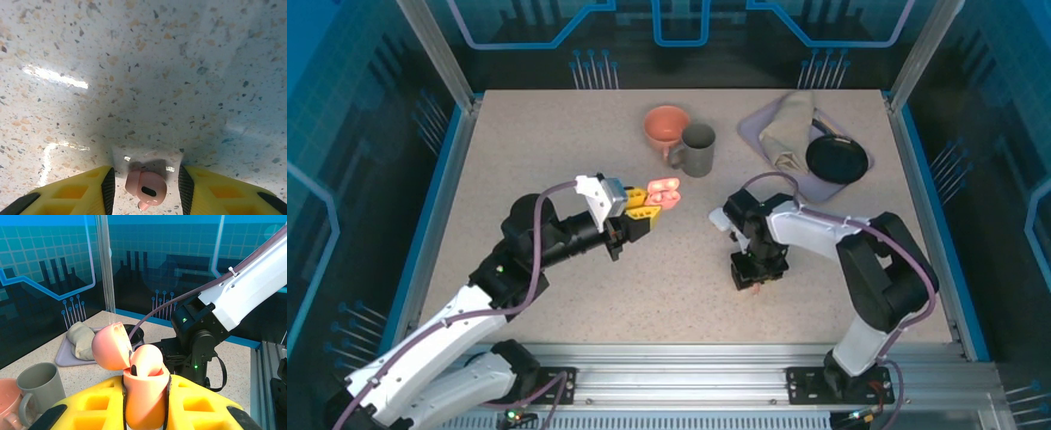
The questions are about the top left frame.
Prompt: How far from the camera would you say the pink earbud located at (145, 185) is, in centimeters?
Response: The depth is 8.4 cm.

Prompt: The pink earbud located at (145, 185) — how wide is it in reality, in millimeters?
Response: About 16 mm across.

